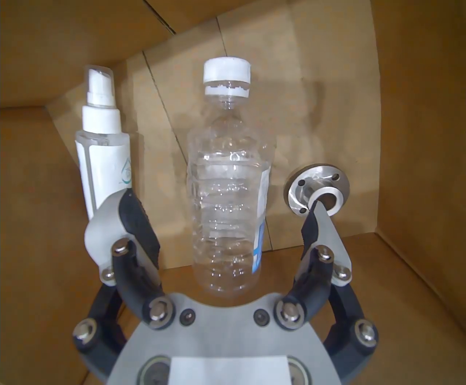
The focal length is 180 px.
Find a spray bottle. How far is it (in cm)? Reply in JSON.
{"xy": [103, 153], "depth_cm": 13.2}
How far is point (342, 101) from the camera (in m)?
0.136
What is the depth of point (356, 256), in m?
0.165
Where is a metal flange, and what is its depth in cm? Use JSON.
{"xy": [318, 191], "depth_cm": 15.6}
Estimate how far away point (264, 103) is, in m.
0.143
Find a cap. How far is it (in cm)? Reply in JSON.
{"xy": [227, 78], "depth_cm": 10.4}
